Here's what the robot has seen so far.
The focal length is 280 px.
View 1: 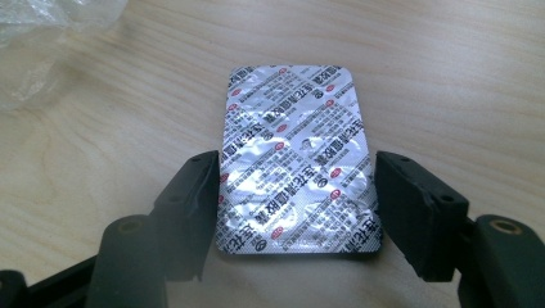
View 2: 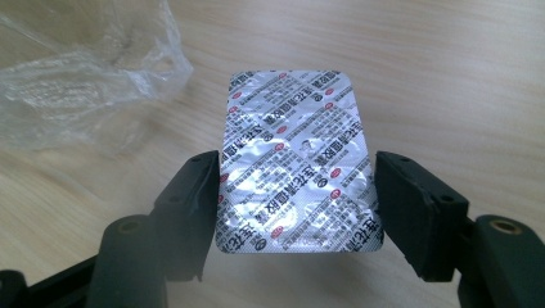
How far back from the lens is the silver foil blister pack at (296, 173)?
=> Approximately 89 mm.
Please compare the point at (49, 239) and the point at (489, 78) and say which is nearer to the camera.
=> The point at (49, 239).
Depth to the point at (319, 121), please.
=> Approximately 99 mm.
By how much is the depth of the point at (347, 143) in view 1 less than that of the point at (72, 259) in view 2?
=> 58 mm.
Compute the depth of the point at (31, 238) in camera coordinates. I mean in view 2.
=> Approximately 162 mm.
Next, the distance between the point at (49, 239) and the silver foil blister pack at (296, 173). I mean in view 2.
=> Approximately 159 mm.
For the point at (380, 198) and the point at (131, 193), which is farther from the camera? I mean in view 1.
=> The point at (131, 193).
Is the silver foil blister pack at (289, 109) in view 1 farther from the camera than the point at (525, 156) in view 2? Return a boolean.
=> False
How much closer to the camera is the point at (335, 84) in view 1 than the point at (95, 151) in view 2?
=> 82 mm.
